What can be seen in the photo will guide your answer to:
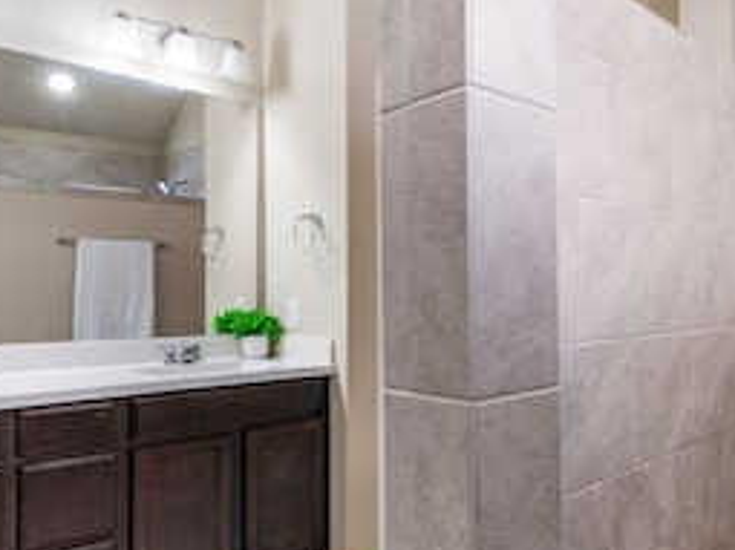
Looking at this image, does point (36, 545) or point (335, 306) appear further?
point (335, 306)

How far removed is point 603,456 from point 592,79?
2.50ft

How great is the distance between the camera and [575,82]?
4.17 ft

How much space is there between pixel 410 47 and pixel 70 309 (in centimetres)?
233

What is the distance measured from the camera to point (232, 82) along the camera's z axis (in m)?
3.29

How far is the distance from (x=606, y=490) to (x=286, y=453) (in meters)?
1.73

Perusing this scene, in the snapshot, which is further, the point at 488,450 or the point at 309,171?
the point at 309,171

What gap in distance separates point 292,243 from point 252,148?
530mm

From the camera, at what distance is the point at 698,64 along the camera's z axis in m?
1.61

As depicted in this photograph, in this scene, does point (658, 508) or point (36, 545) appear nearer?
point (658, 508)

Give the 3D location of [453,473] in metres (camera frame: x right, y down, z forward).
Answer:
(0.13, 0.28, 0.91)

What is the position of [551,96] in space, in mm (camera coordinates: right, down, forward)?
(293, -270, 1004)

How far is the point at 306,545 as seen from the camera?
111 inches

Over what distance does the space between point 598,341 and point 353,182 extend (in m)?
1.76

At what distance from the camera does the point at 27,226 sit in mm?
2862

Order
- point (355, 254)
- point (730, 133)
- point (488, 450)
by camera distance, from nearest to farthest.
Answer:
point (488, 450), point (730, 133), point (355, 254)

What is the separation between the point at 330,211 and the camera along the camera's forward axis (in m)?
2.97

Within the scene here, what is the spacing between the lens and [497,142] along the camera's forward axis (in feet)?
3.02

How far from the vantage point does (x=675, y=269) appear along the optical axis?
1500 mm

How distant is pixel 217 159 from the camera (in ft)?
10.8

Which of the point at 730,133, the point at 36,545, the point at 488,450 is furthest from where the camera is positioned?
the point at 36,545

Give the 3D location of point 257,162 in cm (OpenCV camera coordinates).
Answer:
(-46, -52, 336)

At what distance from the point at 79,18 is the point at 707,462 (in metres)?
2.85
